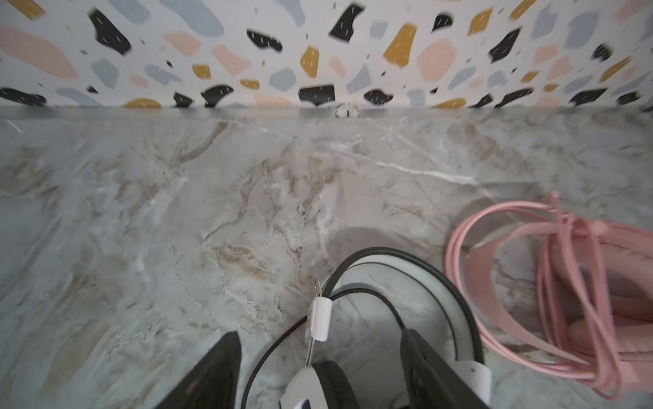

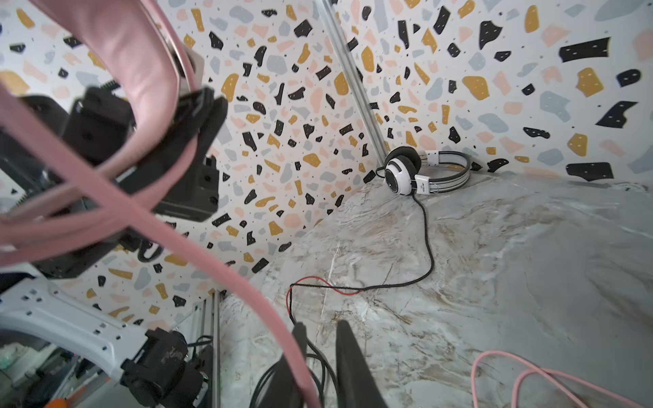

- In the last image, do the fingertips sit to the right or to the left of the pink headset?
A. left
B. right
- B
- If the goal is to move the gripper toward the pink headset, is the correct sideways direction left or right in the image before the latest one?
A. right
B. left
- A
